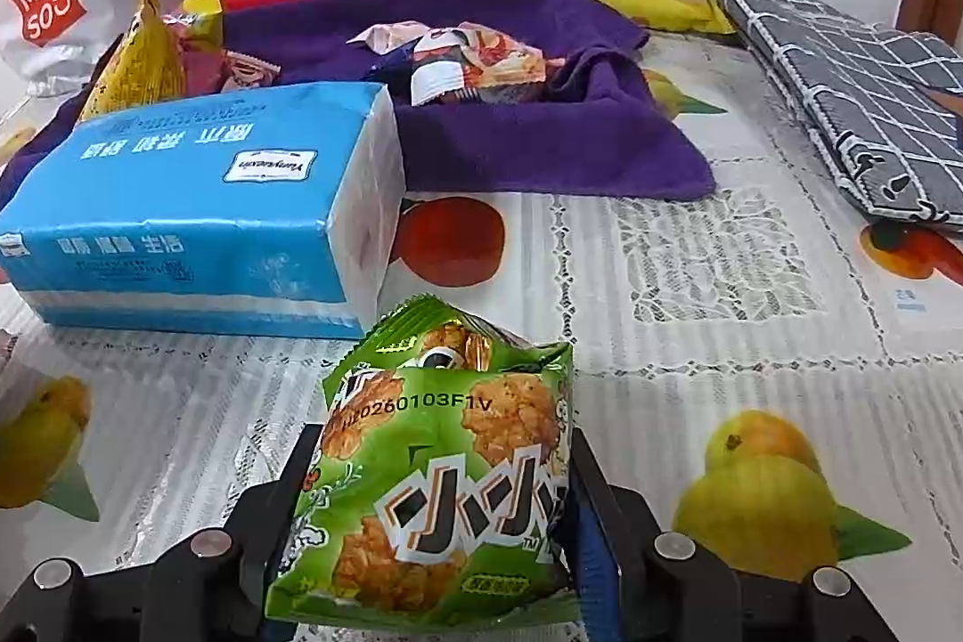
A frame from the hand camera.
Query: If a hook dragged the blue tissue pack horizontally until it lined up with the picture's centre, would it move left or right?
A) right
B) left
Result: A) right
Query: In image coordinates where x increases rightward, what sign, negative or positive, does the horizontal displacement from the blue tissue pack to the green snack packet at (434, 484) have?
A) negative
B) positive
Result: B) positive
